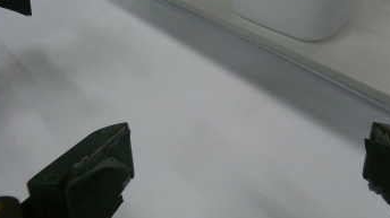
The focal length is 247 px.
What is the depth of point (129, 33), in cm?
29.4
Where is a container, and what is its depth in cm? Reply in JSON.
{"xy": [295, 7], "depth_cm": 20.6}
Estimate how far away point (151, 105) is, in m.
0.225
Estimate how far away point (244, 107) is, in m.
0.212
